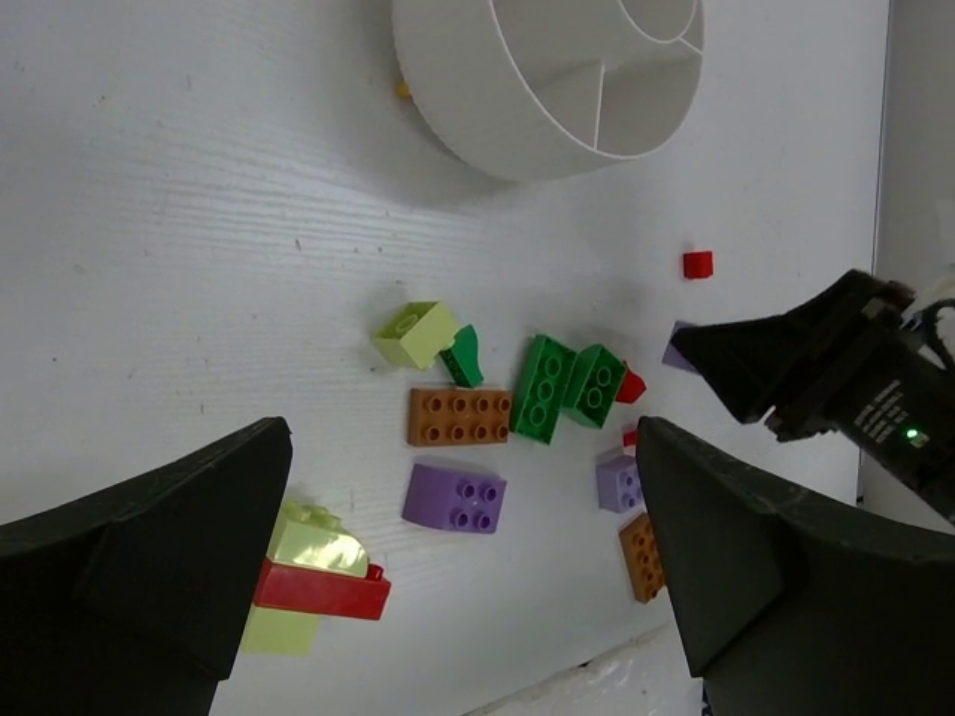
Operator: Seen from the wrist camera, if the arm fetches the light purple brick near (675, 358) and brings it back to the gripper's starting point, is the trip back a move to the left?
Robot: yes
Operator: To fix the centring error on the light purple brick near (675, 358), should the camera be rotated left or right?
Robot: right
